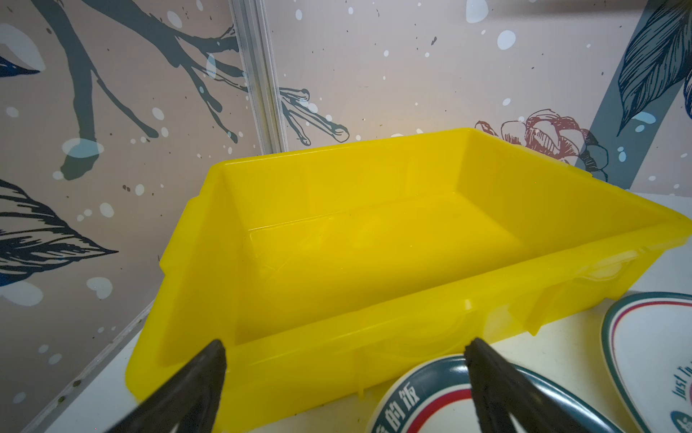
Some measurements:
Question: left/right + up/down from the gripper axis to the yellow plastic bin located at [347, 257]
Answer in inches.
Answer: 0.1 right and 3.4 down

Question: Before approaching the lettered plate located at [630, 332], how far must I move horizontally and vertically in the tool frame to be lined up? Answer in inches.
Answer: 9.3 right and 3.3 down

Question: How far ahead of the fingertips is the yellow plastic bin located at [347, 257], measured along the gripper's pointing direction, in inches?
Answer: 6.7

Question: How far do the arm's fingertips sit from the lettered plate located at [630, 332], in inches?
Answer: 10.3

